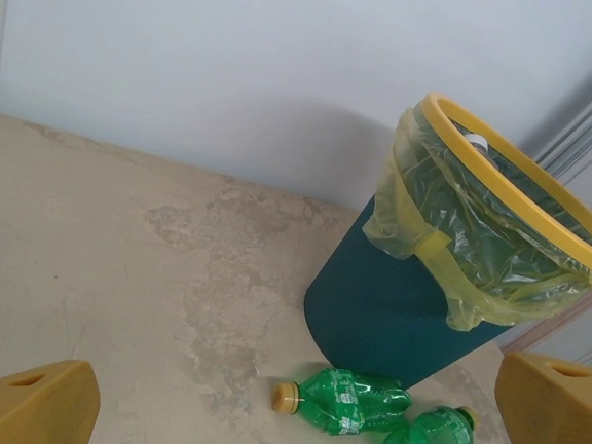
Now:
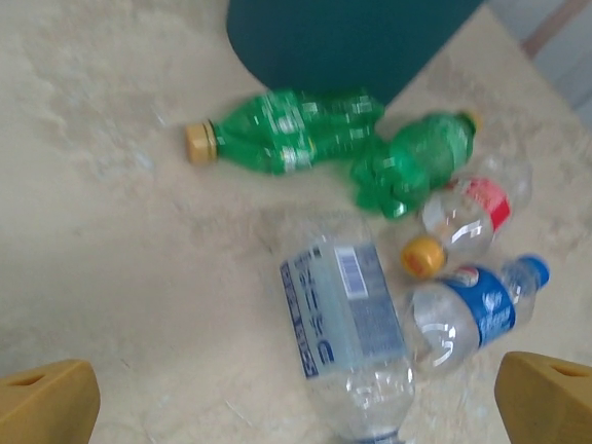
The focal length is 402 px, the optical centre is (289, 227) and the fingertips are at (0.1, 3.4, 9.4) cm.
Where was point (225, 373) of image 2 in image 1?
out of view
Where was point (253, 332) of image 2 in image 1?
out of view
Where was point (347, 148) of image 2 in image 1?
[383, 424]
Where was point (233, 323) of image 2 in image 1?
out of view
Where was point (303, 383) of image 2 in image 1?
out of view
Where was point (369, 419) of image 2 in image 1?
out of view
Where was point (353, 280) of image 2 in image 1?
out of view
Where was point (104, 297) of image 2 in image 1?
out of view
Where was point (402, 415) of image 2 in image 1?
out of view
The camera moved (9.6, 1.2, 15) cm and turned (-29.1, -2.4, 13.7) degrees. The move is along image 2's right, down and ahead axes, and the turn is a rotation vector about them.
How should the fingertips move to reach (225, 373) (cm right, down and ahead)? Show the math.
In image 1: out of view, so can't triangulate
Estimated depth ≈ 24.9 cm
Right of the camera = (x - centre x) * depth / focal length = (225 - 289) * 24.9 / 402 = -4.0 cm
Down from the camera = (y - centre y) * depth / focal length = (373 - 227) * 24.9 / 402 = 9.0 cm
From the fingertips = (right, down, depth) - fingertips = (-4.0, 9.0, 24.9) - (0.1, 3.4, 9.4) = (-4.1, 5.6, 15.5) cm
Would the fingertips close on that exact spot? no
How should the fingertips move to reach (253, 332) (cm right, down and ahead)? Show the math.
In image 1: out of view, so can't triangulate
Estimated depth ≈ 26.6 cm
Right of the camera = (x - centre x) * depth / focal length = (253 - 289) * 26.6 / 402 = -2.4 cm
Down from the camera = (y - centre y) * depth / focal length = (332 - 227) * 26.6 / 402 = 6.9 cm
From the fingertips = (right, down, depth) - fingertips = (-2.4, 6.9, 26.6) - (0.1, 3.4, 9.4) = (-2.5, 3.5, 17.2) cm
Would the fingertips close on that exact spot? no
